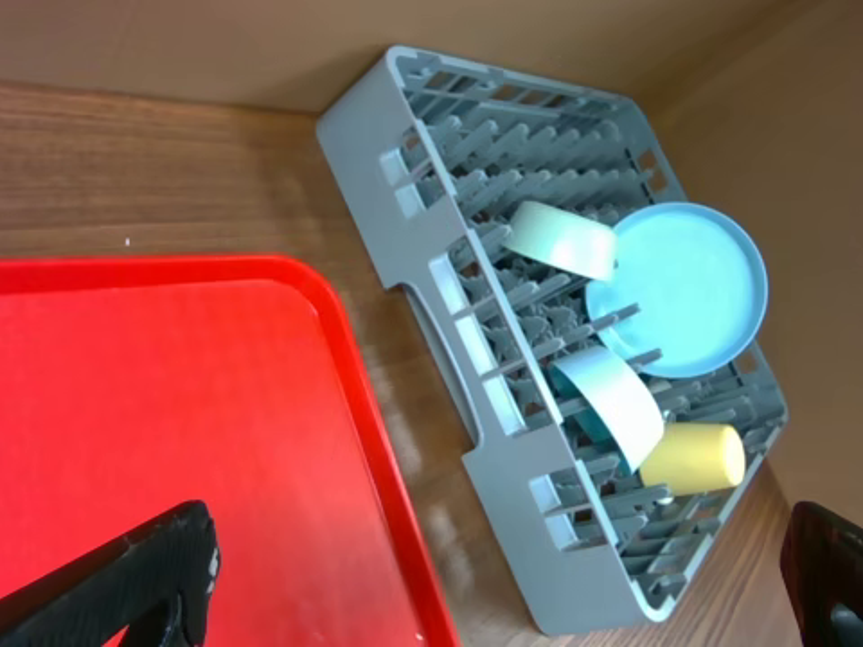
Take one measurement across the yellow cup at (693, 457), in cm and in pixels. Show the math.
Real size ≈ 6.6 cm
Edge pixels: (693, 423), (693, 493)
Apparent size = 493 - 423 = 70 px
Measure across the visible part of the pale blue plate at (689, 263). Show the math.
Real size ≈ 15.7 cm
Edge pixels: (652, 349), (718, 212)
Apparent size = √((718 - 652)² + (349 - 212)²) = 152 px
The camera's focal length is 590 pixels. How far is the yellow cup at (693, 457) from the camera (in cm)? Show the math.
Distance = focal length · real size / apparent size = 590 · 6.6 / 70 = 55.6 cm
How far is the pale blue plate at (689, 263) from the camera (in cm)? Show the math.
Distance = focal length · real size / apparent size = 590 · 15.7 / 152 = 60.9 cm
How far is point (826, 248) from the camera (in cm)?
79.4
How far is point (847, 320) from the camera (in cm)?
79.5
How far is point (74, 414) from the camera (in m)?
0.302
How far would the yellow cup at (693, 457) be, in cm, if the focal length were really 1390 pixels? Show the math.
Distance = focal length · real size / apparent size = 1390 · 6.6 / 70 = 131.1 cm
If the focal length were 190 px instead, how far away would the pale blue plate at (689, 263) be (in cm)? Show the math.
Distance = focal length · real size / apparent size = 190 · 15.7 / 152 = 19.6 cm
